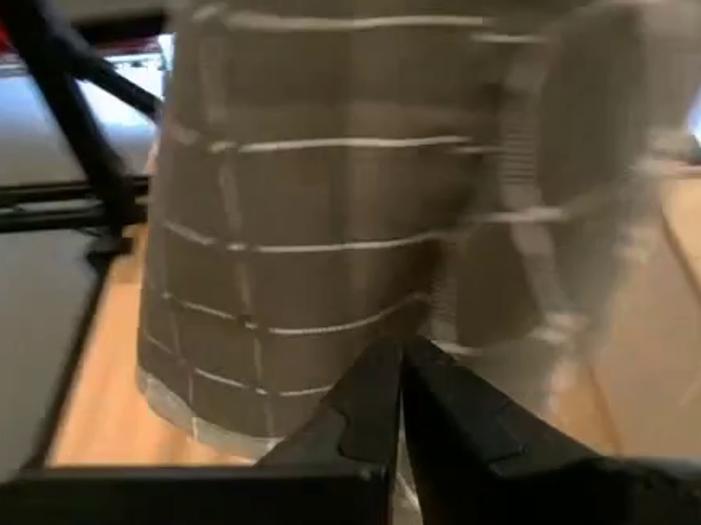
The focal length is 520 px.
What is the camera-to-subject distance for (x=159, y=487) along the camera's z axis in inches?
1.30

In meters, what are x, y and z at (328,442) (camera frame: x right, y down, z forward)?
(-0.003, 0.022, 0.062)

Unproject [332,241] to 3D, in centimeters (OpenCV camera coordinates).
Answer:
(-0.4, -0.5, 11.5)

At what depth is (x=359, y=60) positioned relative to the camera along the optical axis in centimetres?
9.7

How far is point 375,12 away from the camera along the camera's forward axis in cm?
9.4

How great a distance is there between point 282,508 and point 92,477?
0.48 inches

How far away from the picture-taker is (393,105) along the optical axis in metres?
0.10

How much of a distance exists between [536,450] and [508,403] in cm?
1.3

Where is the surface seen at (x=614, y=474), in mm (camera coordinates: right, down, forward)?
(18, 15, 36)

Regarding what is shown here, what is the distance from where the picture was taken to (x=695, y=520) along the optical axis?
34 mm

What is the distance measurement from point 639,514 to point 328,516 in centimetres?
2.1

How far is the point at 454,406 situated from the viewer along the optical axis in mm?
72

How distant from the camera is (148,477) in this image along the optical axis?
1.31 inches

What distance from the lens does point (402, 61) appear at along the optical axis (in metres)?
0.10

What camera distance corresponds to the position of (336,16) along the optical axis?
0.312ft
